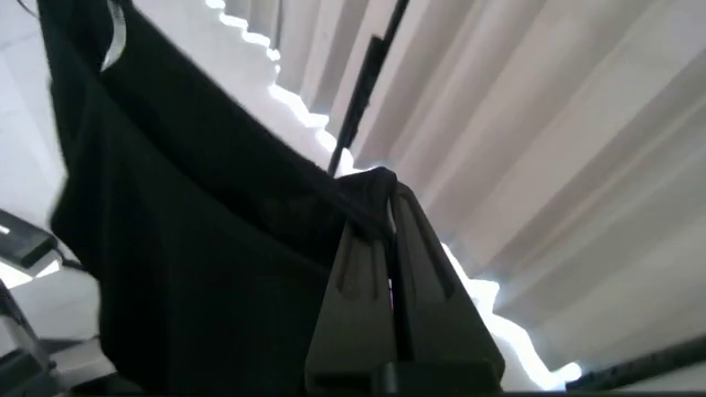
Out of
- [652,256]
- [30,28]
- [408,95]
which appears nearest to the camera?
[652,256]

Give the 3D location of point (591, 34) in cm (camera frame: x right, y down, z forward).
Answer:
(56.6, -38.3, 83.2)

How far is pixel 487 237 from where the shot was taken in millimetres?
1191

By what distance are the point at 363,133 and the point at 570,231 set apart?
2.576 feet

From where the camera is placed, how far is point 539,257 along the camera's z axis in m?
1.098

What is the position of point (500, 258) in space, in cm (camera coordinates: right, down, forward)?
(49.1, 20.2, 117.6)

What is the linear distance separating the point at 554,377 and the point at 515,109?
0.860 metres

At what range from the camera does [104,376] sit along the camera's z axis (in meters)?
0.617

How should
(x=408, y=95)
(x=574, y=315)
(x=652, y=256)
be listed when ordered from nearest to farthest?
1. (x=652, y=256)
2. (x=574, y=315)
3. (x=408, y=95)

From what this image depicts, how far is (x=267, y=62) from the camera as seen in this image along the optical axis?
181.9cm

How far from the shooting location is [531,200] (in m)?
1.045

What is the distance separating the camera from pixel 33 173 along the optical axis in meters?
1.074

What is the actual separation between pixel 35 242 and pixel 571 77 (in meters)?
1.437

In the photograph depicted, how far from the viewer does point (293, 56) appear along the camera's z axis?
62.73 inches

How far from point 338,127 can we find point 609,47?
3.194 feet

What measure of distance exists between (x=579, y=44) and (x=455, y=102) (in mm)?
367

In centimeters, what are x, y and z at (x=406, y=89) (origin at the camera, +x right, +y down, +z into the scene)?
(19.2, -37.7, 125.1)

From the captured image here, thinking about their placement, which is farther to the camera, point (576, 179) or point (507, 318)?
point (507, 318)

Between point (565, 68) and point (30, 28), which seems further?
point (30, 28)

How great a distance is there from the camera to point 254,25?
1910mm

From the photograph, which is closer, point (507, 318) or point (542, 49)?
point (542, 49)

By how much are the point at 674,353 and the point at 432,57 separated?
965 mm

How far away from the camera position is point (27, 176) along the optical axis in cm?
105.9
